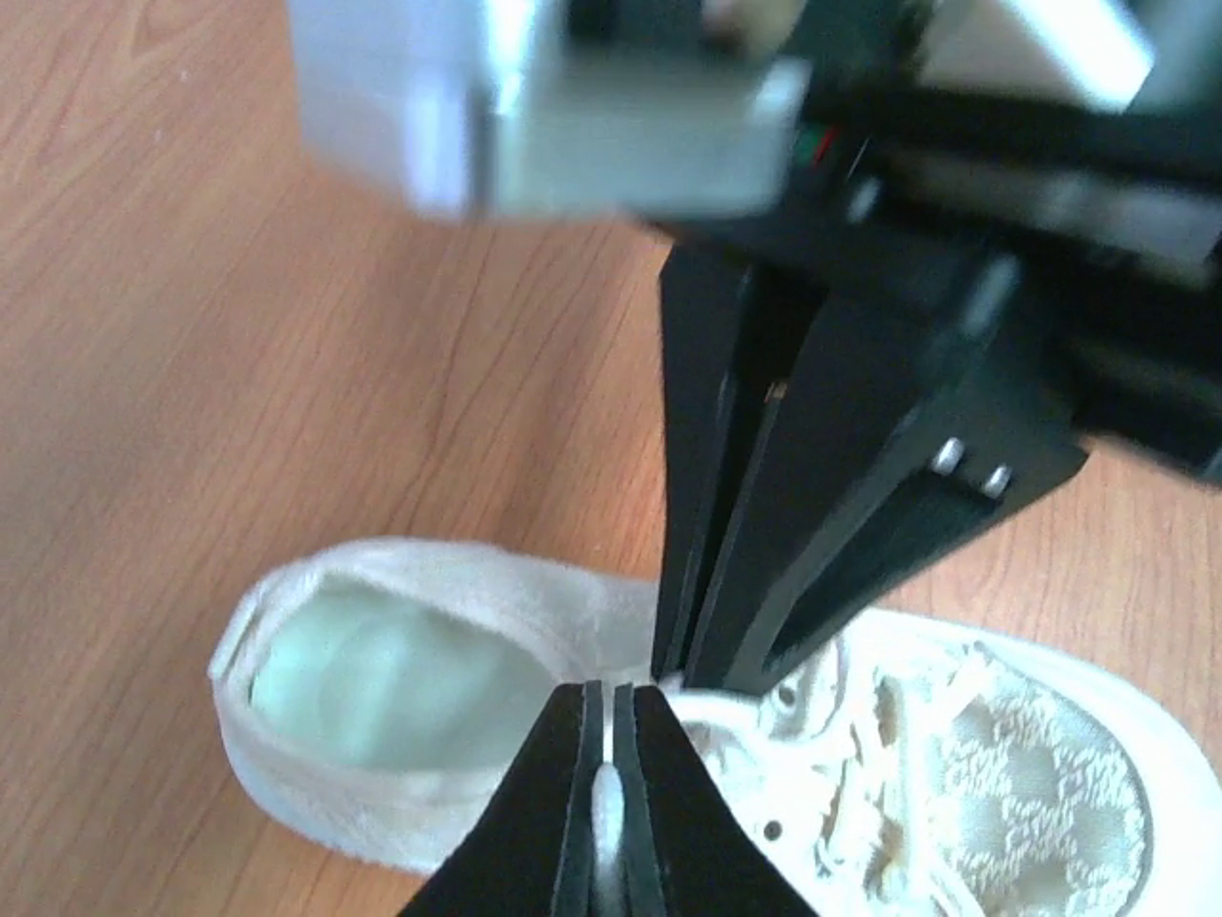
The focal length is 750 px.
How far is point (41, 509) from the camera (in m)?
0.231
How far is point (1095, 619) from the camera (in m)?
0.246
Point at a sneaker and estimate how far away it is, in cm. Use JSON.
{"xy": [384, 673], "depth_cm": 17.9}
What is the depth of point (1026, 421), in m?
0.105
